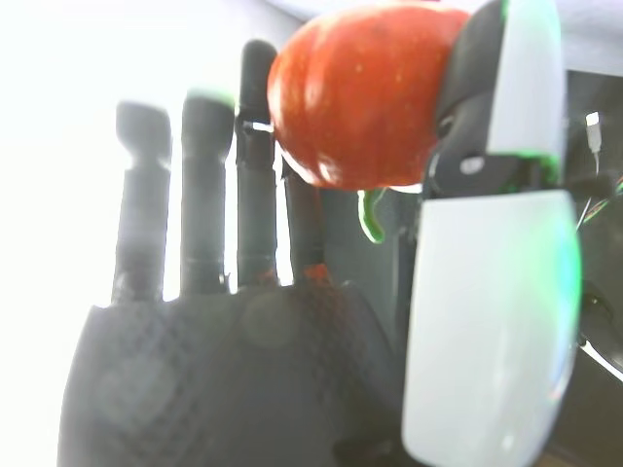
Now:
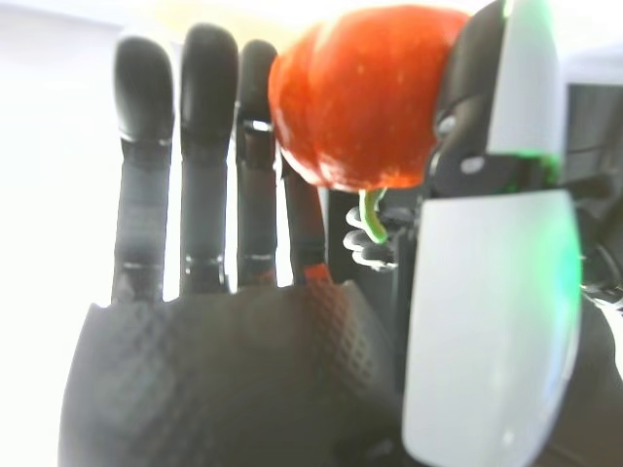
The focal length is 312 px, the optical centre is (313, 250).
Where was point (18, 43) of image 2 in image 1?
out of view
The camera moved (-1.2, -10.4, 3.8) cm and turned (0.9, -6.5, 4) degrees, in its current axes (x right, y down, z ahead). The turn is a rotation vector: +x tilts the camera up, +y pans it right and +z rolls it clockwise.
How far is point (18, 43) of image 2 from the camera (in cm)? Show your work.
In image 1: out of view, so can't triangulate
Depth ≈ 16.5 cm
